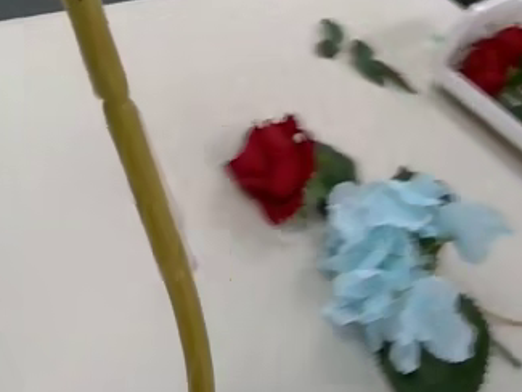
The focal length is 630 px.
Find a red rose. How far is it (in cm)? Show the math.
Position in the image: (277, 167)
Endpoints: (248, 193), (311, 138)
Apparent size = sqrt((311 - 248)^2 + (193 - 138)^2) = 84 px
Physical size: about 7.3 cm
Distance = focal length * physical size / apparent size = 630 * 7.3 / 84 = 54.8 cm
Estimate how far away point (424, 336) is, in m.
0.451
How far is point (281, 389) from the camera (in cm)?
43.1
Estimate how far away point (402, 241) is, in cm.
48.1
